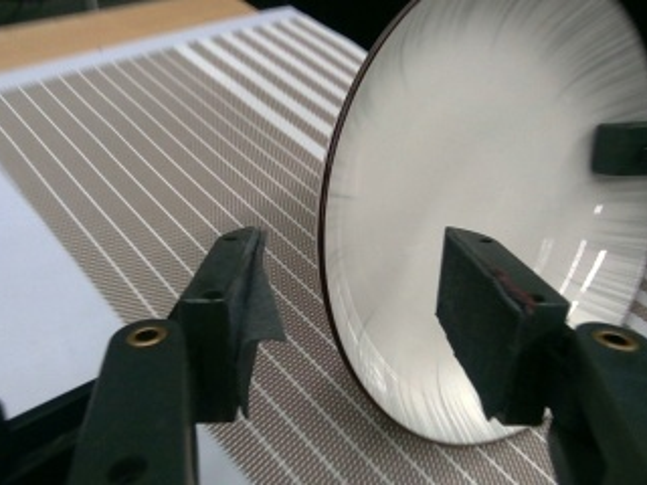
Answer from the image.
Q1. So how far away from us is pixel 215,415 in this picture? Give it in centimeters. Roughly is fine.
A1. 8 cm

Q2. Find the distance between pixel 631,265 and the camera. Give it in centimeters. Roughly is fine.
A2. 22 cm

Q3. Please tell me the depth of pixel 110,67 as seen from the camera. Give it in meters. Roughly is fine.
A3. 0.30 m

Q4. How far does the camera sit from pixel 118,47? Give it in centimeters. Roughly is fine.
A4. 32 cm

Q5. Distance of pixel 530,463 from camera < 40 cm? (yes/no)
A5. yes

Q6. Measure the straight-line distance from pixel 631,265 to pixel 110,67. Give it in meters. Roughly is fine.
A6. 0.34 m

